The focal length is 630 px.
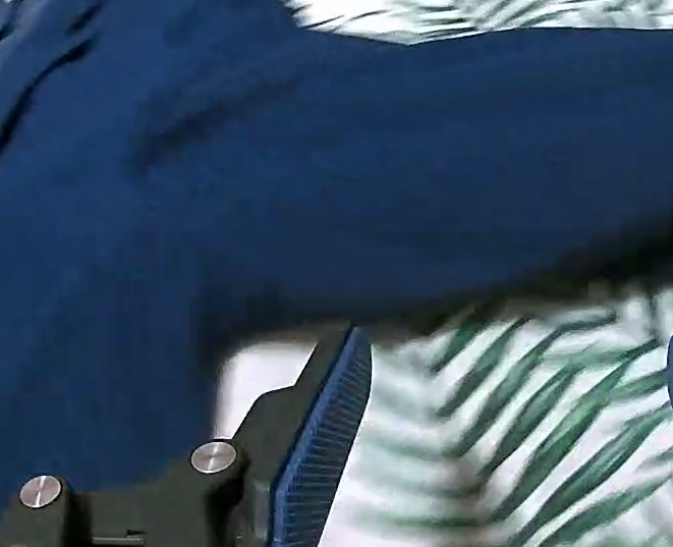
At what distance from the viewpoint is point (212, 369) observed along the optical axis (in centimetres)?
19.2

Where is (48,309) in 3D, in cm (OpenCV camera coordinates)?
(-10.7, 1.6, 21.6)

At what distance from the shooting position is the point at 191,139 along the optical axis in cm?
24.3

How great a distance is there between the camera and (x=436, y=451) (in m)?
0.154

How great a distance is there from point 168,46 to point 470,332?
20.6 centimetres

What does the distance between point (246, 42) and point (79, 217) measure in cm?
10.6

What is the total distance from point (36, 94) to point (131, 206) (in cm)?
13.2

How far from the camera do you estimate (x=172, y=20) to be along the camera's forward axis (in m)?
0.299

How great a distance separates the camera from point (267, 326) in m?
0.194

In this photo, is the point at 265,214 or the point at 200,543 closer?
the point at 200,543

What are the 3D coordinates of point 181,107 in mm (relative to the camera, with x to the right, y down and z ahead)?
(-67, -65, 254)

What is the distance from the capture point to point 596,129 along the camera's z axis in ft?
0.597

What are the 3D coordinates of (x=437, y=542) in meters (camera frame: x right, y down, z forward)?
(0.020, 0.064, 0.141)

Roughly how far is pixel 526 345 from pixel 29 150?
24.1 centimetres

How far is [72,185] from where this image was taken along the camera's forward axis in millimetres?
248

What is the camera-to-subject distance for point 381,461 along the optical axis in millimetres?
158

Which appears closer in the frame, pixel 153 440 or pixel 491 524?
pixel 491 524

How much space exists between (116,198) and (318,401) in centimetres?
17.1

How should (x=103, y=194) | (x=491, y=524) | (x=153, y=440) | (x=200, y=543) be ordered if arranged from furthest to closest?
(x=103, y=194) → (x=153, y=440) → (x=491, y=524) → (x=200, y=543)

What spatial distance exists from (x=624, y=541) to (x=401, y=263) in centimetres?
9.8

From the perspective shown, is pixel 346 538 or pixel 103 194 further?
pixel 103 194

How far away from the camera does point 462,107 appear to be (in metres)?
0.205

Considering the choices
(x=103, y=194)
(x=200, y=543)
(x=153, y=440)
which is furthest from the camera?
(x=103, y=194)
